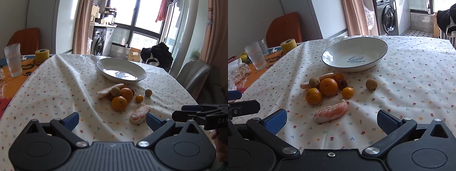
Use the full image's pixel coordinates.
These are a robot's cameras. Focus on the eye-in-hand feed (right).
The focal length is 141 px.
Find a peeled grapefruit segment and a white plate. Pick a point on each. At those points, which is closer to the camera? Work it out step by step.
Peeled grapefruit segment: pixel (331, 111), depth ≈ 27.0 cm
White plate: pixel (336, 50), depth ≈ 49.0 cm
Comparison: 27.0 < 49.0
Answer: peeled grapefruit segment
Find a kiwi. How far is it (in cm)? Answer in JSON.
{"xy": [314, 82], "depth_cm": 33.2}
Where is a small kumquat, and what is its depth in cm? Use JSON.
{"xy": [347, 92], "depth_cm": 30.9}
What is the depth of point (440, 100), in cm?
22.3
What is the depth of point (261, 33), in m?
1.303
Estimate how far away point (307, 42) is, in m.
0.738
